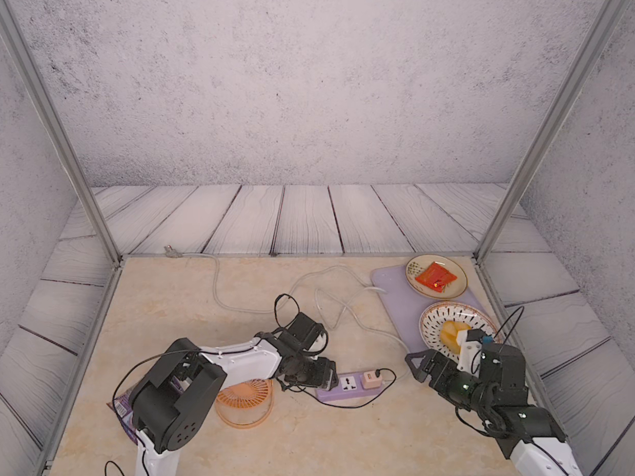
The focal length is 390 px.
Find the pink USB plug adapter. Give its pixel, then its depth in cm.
(369, 377), 87.9 cm
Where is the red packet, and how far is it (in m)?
(436, 275), 1.143 m
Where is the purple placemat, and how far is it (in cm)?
(405, 306), 109.3 cm
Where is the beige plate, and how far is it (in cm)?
(453, 289), 113.4 cm
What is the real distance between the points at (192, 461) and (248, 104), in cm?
82.2
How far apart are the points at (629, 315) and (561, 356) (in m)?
0.210
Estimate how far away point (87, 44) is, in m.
0.816
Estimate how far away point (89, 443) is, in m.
0.863
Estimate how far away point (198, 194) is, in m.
1.104
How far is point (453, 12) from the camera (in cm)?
77.4
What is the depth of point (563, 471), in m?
0.495
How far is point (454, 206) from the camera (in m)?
1.131
